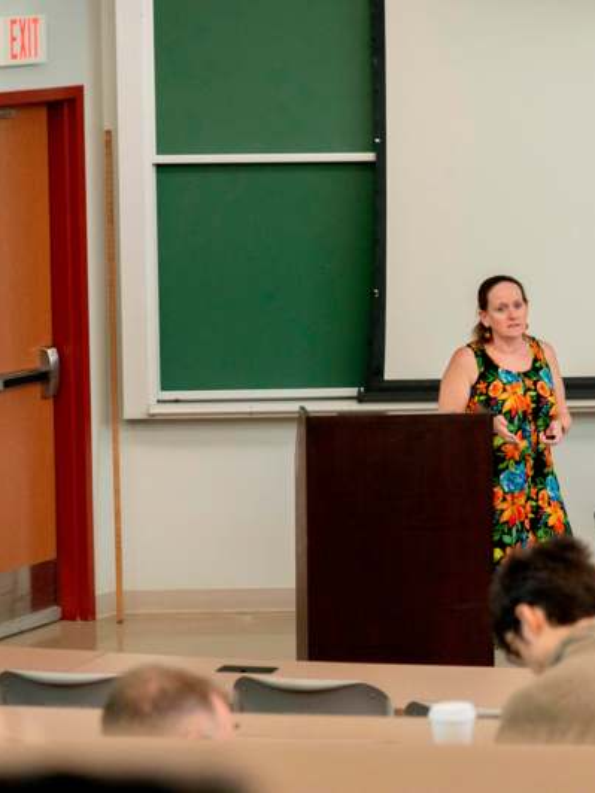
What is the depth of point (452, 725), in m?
4.24
